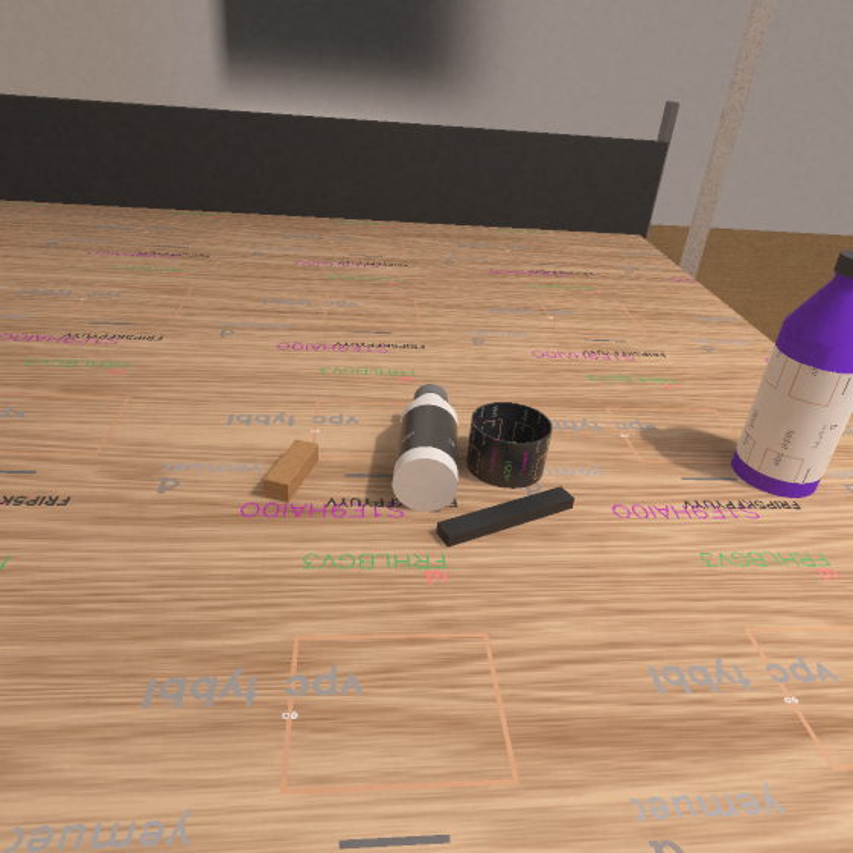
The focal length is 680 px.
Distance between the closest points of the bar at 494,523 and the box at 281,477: 11.0 centimetres
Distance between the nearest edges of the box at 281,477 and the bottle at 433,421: 6.3 centimetres
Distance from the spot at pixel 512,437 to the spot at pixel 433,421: 9.3 centimetres
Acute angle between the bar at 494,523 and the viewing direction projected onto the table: 59°
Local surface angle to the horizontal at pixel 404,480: 90°
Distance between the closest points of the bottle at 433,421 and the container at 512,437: 0.9 centimetres
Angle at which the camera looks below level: 31°
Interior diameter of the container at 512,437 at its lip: 6.2 centimetres
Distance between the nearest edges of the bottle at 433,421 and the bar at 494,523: 1.5 centimetres
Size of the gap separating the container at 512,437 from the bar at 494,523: 2.0 centimetres
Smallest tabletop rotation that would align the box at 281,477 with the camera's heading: 12°
